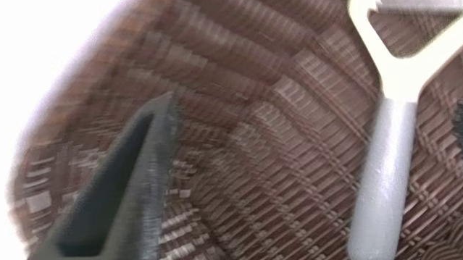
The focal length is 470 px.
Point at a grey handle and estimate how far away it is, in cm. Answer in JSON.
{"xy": [377, 211], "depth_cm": 22.3}
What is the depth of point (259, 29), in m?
0.242
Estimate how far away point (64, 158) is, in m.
0.235
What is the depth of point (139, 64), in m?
0.216
